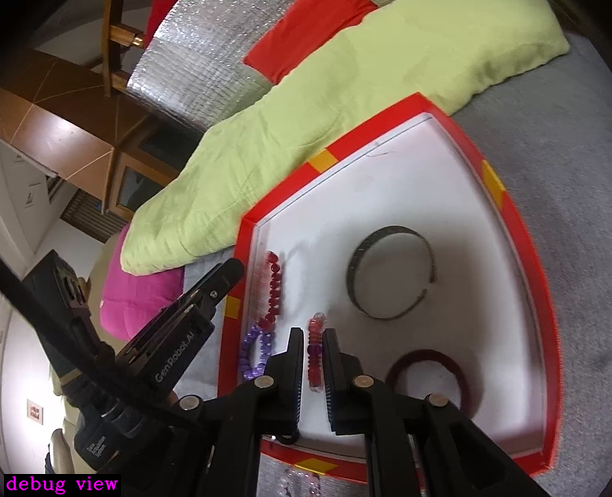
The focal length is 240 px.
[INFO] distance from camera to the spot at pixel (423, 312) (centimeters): 12.1
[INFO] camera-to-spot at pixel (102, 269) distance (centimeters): 77.9
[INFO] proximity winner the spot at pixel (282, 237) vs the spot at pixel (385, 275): spot at pixel (385, 275)
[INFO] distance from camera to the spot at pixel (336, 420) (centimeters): 6.1
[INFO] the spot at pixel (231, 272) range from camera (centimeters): 17.1
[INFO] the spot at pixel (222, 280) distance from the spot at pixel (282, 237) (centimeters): 12.0
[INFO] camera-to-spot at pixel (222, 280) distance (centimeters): 16.3
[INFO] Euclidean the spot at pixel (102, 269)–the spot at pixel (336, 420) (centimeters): 115.4
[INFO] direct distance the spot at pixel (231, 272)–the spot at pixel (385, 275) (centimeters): 10.8
